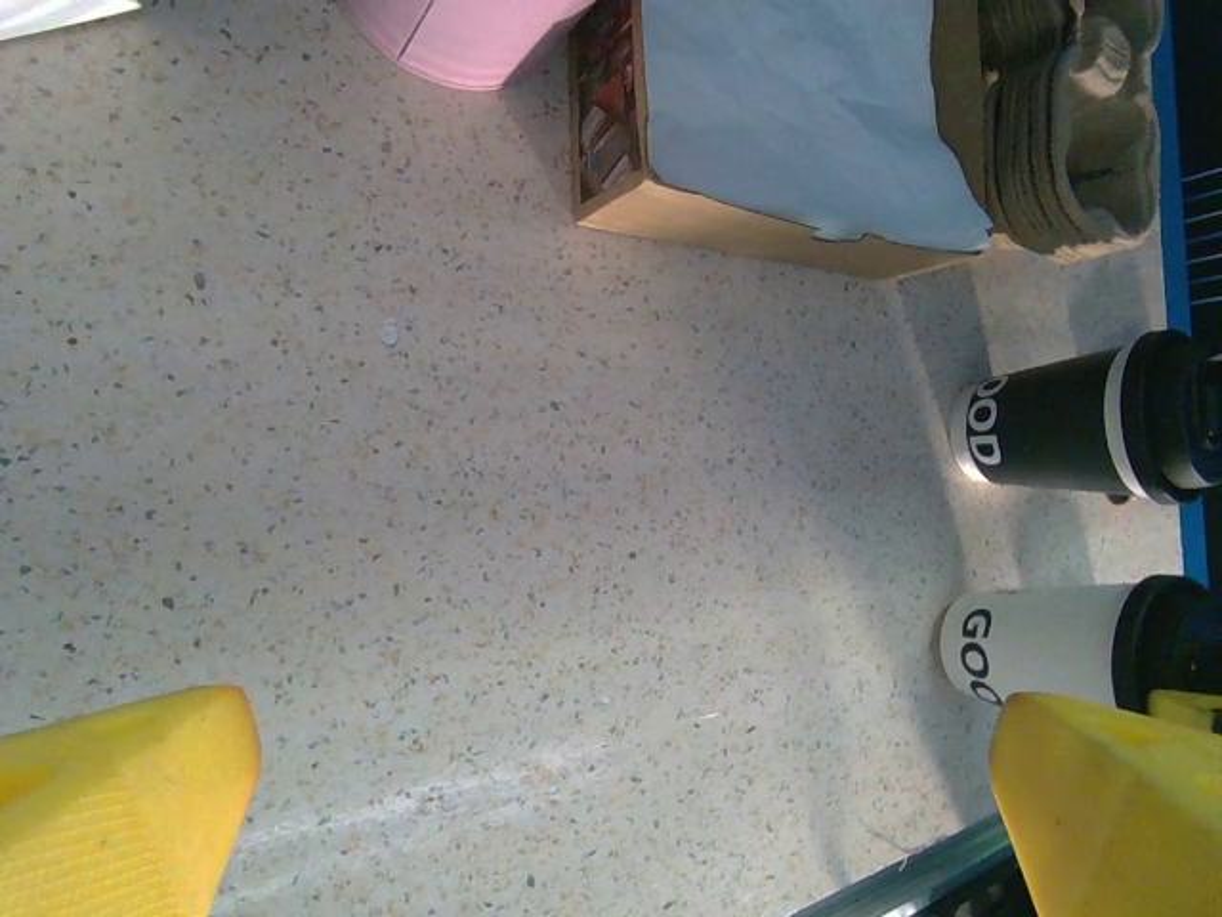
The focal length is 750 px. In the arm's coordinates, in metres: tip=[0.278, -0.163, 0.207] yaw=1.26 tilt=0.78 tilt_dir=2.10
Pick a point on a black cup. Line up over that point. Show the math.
Black cup: pixel (1070, 425)
Going straight down, the gripper lands at: (310, 591)
Offset right in the image ≈ 0.352 m
Offset up in the image ≈ 0.075 m
Image right, in the arm's axes = (cos(yaw), sin(yaw)) = (cos(1.26), sin(1.26)) = (0.306, 0.952)
Image up, in the arm's axes = (-sin(yaw), cos(yaw)) = (-0.952, 0.306)
Move = offset right × image right + offset up × image up = 0.352 × (0.306, 0.952) + 0.075 × (-0.952, 0.306) = (0.036, 0.358) m
Target = tip + move = (0.278, -0.163) + (0.036, 0.358) = (0.314, 0.195) m
Distance to move = √(0.036² + 0.358²) = 0.360 m
Lined up before the move (within 0.02 m)? 0.360 ≥ 0.02, so no
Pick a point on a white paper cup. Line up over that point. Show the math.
White paper cup: pixel (1041, 640)
Going straight down, the gripper lands at: (310, 591)
Offset right in the image ≈ 0.329 m
Offset up in the image ≈ -0.034 m
Image right, in the arm's axes = (cos(yaw), sin(yaw)) = (cos(1.26), sin(1.26)) = (0.306, 0.952)
Image up, in the arm's axes = (-sin(yaw), cos(yaw)) = (-0.952, 0.306)
Move = offset right × image right + offset up × image up = 0.329 × (0.306, 0.952) + (-0.034) × (-0.952, 0.306) = (0.133, 0.303) m
Target = tip + move = (0.278, -0.163) + (0.133, 0.303) = (0.411, 0.140) m
Distance to move = √(0.133² + 0.303²) = 0.331 m
Lined up before the move (within 0.02 m)? 0.331 ≥ 0.02, so no
